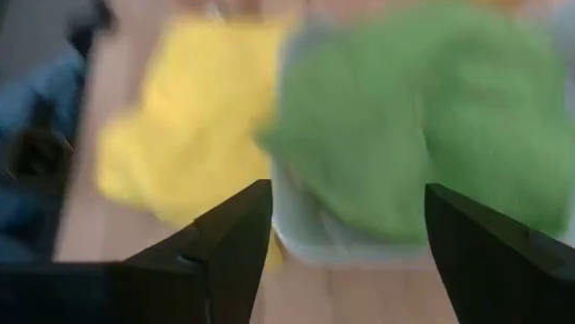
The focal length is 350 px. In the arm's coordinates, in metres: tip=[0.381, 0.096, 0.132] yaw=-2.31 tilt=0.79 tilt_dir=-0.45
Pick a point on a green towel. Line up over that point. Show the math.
Green towel: pixel (434, 112)
Spot straight below the gripper: (377, 219)
Gap right in the picture: about 0.032 m
Gap up in the picture: about 0.052 m
Picture right, in the arm's axes = (cos(yaw), sin(yaw)) = (cos(-2.31), sin(-2.31)) = (-0.674, -0.739)
Picture up, in the arm's axes = (-sin(yaw), cos(yaw)) = (0.739, -0.674)
Move = gap right * picture right + gap up * picture up = 0.032 * (-0.674, -0.739) + 0.052 * (0.739, -0.674) = (0.017, -0.059) m
New position = tip + move = (0.381, 0.096) + (0.017, -0.059) = (0.398, 0.037) m
Length of the move = sqrt(0.017^2 + (-0.059)^2) = 0.061 m
Lined up already (within 0.02 m)? 0.061 >= 0.02, so no
